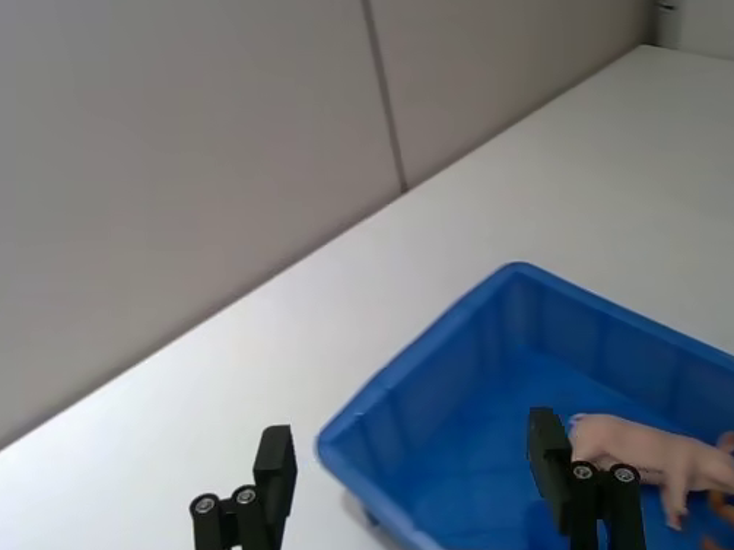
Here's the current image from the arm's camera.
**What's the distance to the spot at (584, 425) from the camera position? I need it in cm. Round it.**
32

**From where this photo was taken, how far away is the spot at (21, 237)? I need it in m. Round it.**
0.39

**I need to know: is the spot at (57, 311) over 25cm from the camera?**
yes

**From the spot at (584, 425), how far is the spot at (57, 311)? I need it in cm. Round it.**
37

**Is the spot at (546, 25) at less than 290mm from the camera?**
no

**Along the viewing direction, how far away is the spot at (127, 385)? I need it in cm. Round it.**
43

